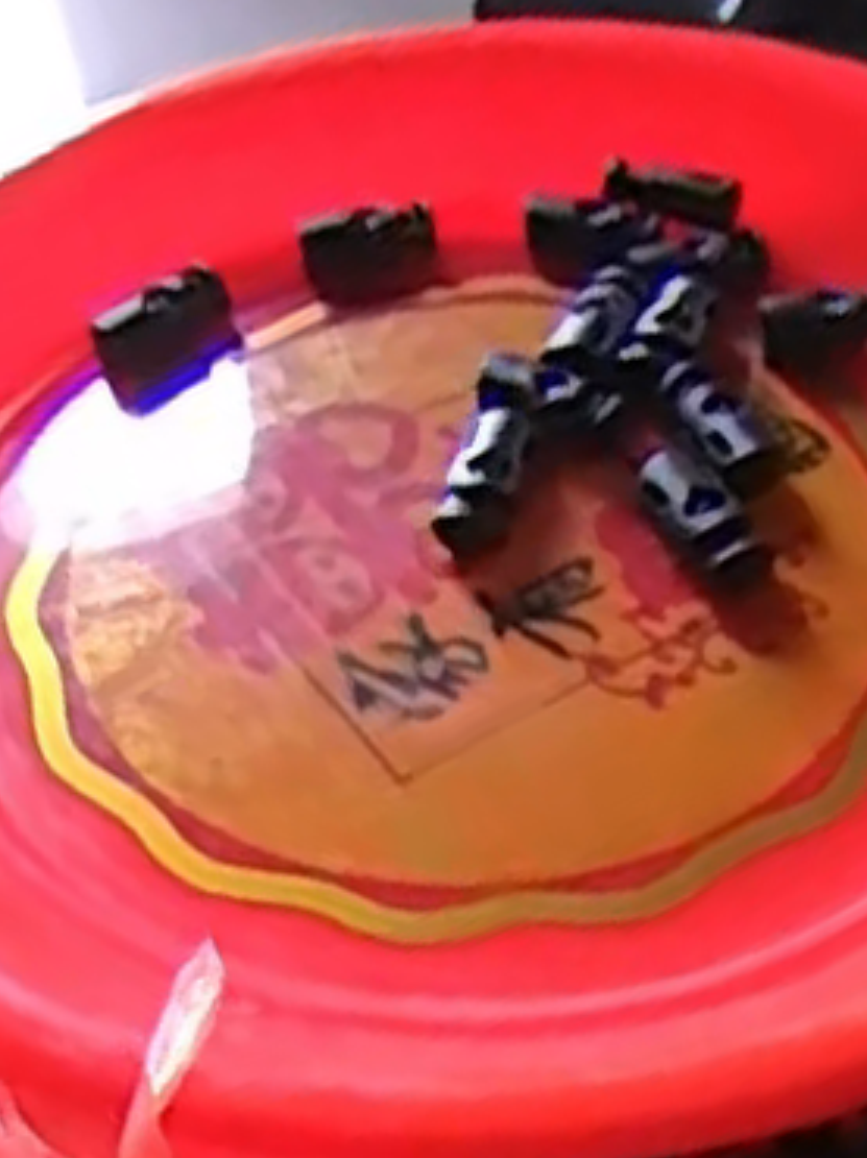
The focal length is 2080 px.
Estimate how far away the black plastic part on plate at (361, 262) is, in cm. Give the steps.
Edge pixels: (299, 255), (439, 255)
True size ≈ 2.8 cm
Apparent size = 439 - 299 = 140 px
Depth = focal length · true size / apparent size = 2080 · 2.8 / 140 = 41.6 cm
